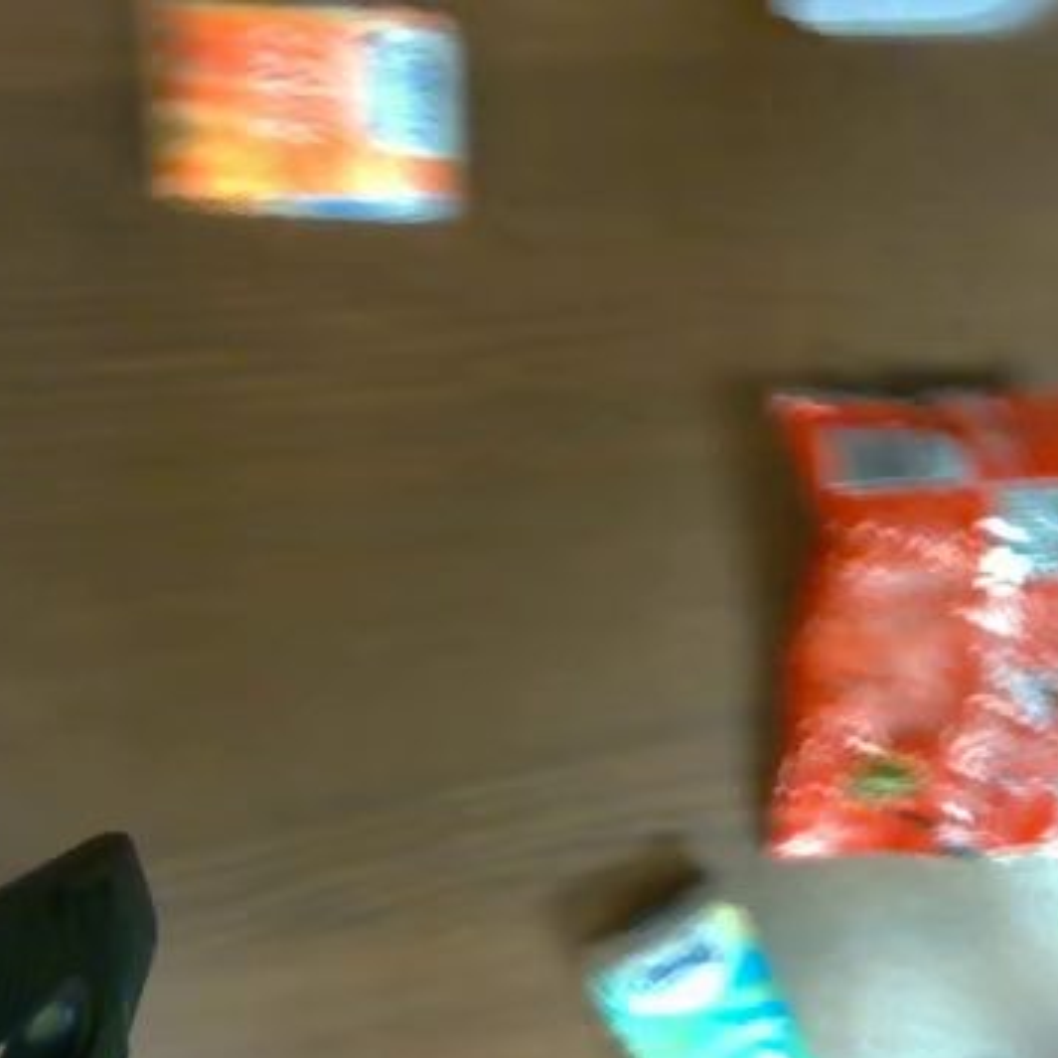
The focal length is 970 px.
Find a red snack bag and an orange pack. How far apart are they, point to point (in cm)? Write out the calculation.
Red snack bag: at (943, 478), depth: about 30.7 cm
Orange pack: at (308, 123), depth: about 27.1 cm
Gap across the image: about 21.4 cm
Depth gap = 30.7 - 27.1 = 3.6 cm
Total distance = sqrt(gap across the image^2 + depth gap^2) = sqrt(21.4^2 + 3.6^2) = 21.7 cm
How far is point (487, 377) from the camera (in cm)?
31.3
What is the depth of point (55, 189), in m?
0.285
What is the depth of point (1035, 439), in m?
0.317
